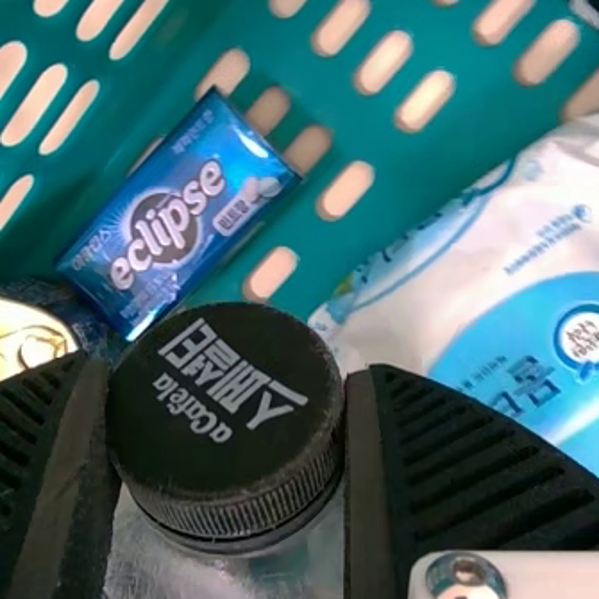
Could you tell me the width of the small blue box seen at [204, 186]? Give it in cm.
Close to 3.7cm.
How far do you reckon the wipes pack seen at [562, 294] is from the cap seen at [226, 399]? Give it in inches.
They're about 4.5in apart.
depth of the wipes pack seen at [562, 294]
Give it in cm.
Close to 18.9cm.
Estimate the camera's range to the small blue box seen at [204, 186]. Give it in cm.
20.7cm or so.
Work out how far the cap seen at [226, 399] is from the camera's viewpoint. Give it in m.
Depth: 0.114m.
